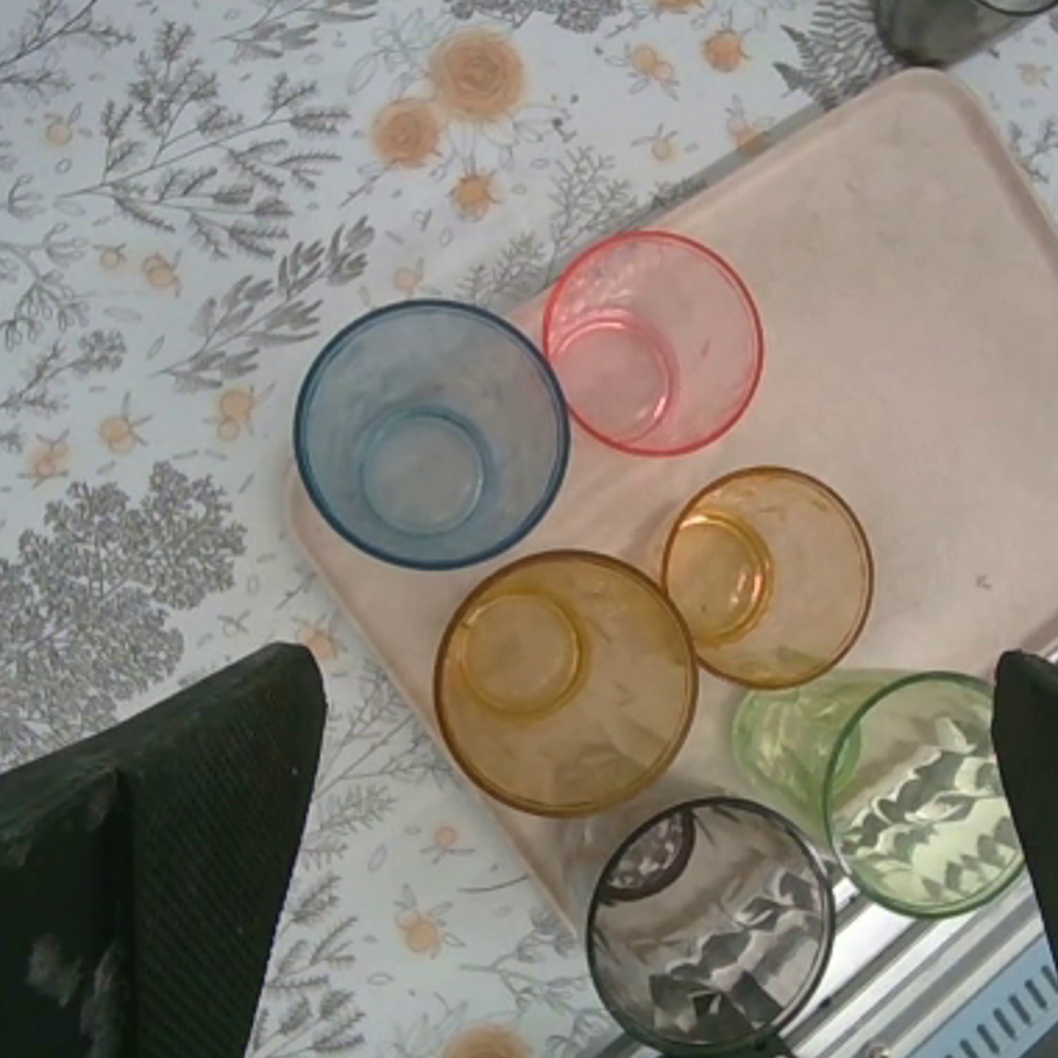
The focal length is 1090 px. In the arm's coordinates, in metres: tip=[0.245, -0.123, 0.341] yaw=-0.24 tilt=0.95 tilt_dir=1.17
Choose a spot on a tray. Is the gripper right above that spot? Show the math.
Tray: pixel (989, 393)
Going straight down, the gripper lands at: (518, 629)
Gap right in the picture ≈ 0.240 m
Gap up in the picture ≈ 0.110 m
Picture right, in the arm's axes = (cos(yaw), sin(yaw)) = (cos(-0.24), sin(-0.24)) = (0.971, -0.238)
Picture up, in the arm's axes = (-sin(yaw), cos(yaw)) = (0.238, 0.971)
Move = gap right * picture right + gap up * picture up = 0.240 * (0.971, -0.238) + 0.110 * (0.238, 0.971) = (0.259, 0.050) m
New position = tip + move = (0.245, -0.123) + (0.259, 0.050) = (0.504, -0.073) m
Distance to move = sqrt(0.259^2 + 0.050^2) = 0.264 m
Lined up (within 0.02 m)? 0.264 >= 0.02, so no
